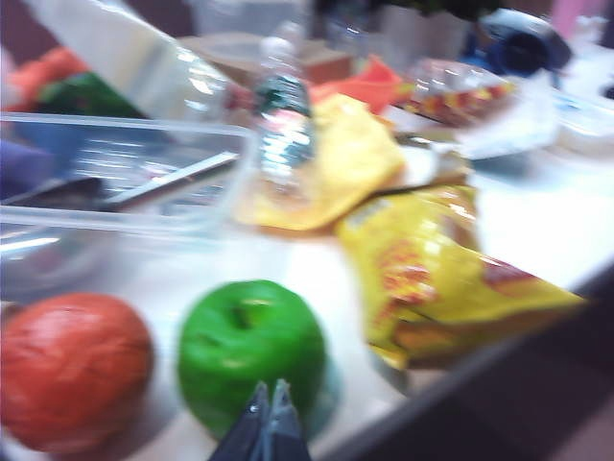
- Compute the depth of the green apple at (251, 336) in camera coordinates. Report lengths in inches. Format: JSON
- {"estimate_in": 8.0}
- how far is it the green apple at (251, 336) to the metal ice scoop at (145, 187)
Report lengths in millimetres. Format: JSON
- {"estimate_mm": 171}
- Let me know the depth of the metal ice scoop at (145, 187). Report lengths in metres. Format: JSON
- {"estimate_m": 0.319}
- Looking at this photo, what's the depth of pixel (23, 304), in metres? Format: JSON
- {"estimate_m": 0.265}
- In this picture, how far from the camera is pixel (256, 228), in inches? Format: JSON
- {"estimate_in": 15.6}
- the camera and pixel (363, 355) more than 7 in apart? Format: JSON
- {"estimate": true}
